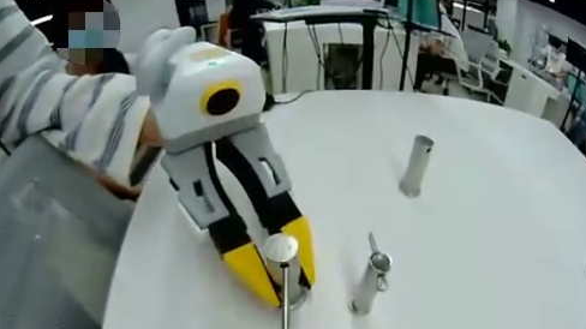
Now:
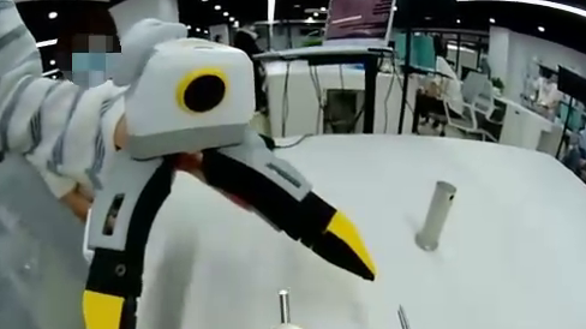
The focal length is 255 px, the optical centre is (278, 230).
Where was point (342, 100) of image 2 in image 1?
[343, 54]
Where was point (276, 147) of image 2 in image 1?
[276, 103]
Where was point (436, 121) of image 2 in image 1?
[440, 78]
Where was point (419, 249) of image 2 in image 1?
[401, 194]
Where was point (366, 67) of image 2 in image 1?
[364, 25]
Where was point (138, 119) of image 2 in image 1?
moved
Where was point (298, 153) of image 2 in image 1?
[296, 109]
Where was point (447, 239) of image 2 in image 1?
[427, 188]
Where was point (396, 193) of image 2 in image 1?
[385, 145]
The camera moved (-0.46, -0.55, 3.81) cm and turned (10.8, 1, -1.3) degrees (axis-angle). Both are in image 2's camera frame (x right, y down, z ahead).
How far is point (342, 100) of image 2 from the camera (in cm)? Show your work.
In image 1: (343, 54)
Lens distortion: too large to triangulate
Estimated depth ≈ 185.0 cm
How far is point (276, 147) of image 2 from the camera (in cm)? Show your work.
In image 1: (276, 103)
Lens distortion: too large to triangulate
Estimated depth ≈ 41.0 cm
